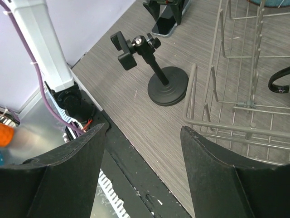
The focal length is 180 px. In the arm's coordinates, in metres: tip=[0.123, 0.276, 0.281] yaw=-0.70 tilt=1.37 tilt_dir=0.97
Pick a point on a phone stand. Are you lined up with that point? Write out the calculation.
Phone stand: at (163, 77)
Going straight down, the gripper lands at: (199, 171)
Gap right in the image ≈ -0.048 m
Gap up in the image ≈ 0.209 m
Image right, in the arm's axes = (cos(yaw), sin(yaw)) = (cos(-0.70), sin(-0.70)) = (0.765, -0.644)
Image up, in the arm's axes = (-sin(yaw), cos(yaw)) = (0.644, 0.765)
Move = gap right × image right + gap up × image up = -0.048 × (0.765, -0.644) + 0.209 × (0.644, 0.765) = (0.098, 0.191) m
Goal = tip + move = (0.123, 0.276) + (0.098, 0.191) = (0.221, 0.467) m
Distance to move = √(0.098² + 0.191²) = 0.215 m
Lined up (within 0.02 m)? 0.215 ≥ 0.02, so no
